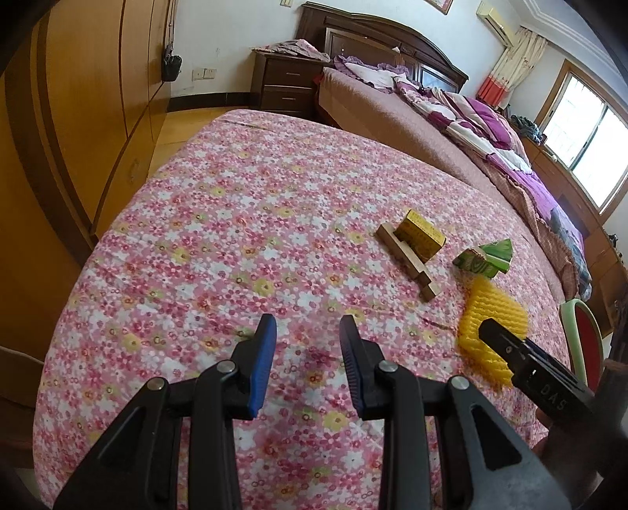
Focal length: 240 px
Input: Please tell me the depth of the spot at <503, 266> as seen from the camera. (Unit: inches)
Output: about 6.2in
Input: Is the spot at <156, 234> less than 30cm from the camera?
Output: yep
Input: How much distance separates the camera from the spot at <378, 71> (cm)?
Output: about 139.6cm
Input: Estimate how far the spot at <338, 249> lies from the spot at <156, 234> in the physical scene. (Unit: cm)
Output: about 13.7cm
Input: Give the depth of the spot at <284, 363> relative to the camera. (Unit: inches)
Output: about 4.8in
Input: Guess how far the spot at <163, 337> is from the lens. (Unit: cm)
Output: about 11.2cm
